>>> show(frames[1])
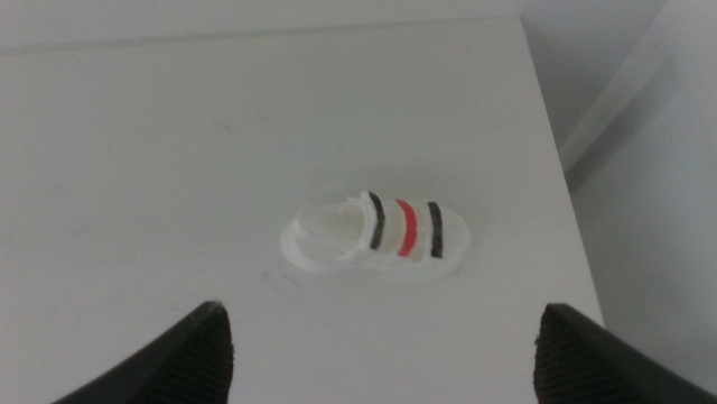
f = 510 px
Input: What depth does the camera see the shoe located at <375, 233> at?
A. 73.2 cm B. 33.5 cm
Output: B. 33.5 cm
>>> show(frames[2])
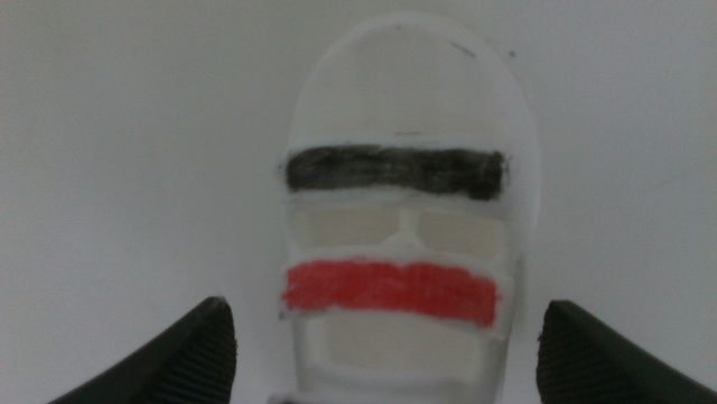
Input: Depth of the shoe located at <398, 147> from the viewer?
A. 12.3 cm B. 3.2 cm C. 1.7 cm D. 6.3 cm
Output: A. 12.3 cm
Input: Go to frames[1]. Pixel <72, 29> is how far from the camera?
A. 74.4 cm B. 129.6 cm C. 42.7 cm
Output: C. 42.7 cm
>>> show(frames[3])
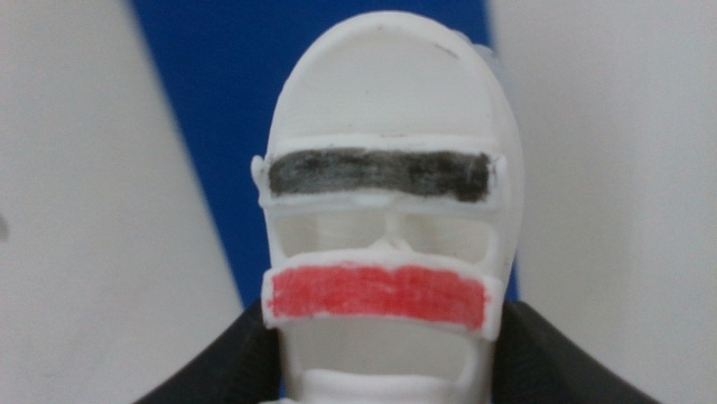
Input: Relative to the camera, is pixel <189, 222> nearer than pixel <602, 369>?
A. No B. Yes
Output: A. No
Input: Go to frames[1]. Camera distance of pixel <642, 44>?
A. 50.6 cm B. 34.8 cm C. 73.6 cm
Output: A. 50.6 cm
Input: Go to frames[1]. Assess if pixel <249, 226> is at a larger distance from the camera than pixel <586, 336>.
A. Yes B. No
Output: A. Yes
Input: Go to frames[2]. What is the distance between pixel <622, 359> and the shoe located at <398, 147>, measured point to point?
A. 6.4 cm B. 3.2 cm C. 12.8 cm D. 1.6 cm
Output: A. 6.4 cm
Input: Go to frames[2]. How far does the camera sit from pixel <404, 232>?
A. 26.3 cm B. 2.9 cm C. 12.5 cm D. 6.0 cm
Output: C. 12.5 cm
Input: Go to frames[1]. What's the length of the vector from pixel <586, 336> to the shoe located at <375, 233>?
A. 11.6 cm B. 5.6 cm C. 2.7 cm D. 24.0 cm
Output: D. 24.0 cm
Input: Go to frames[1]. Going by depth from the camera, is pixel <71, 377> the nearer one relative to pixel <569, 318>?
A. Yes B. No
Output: B. No
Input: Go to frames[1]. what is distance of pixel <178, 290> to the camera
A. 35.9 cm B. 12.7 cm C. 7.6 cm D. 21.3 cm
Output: A. 35.9 cm
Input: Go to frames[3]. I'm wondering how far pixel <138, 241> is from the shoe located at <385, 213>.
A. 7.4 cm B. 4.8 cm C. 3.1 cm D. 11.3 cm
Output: D. 11.3 cm
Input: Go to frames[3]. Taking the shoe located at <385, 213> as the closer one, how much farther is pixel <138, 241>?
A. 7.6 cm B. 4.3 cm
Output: A. 7.6 cm
